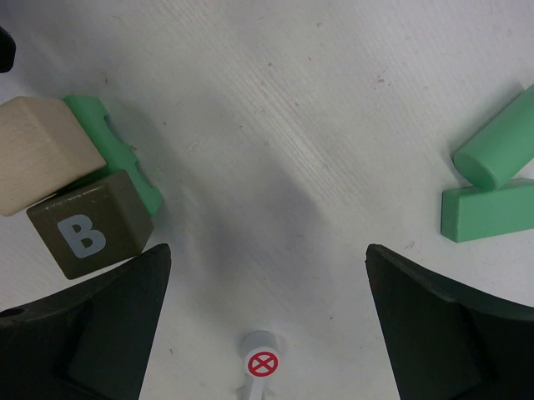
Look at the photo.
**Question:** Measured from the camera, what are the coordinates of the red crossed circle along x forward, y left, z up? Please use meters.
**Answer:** 0.192, 0.007, -0.093

